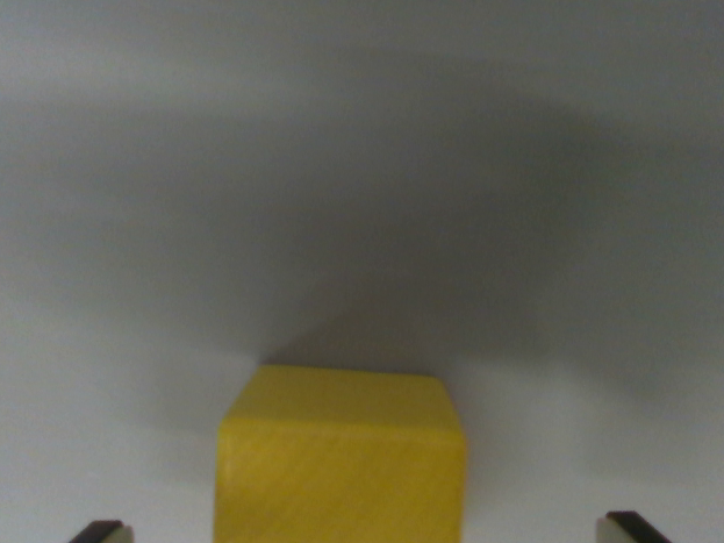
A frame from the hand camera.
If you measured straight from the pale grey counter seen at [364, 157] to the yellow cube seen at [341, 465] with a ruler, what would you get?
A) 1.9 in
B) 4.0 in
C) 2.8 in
C
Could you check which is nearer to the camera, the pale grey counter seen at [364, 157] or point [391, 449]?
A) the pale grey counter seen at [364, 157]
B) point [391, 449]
B
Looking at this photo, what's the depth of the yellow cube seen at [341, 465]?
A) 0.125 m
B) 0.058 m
A
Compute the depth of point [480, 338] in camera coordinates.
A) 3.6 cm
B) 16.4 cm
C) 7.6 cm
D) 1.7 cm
B
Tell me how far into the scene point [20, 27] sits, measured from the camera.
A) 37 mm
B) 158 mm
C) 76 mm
B
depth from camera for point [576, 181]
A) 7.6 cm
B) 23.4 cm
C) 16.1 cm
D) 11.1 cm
C
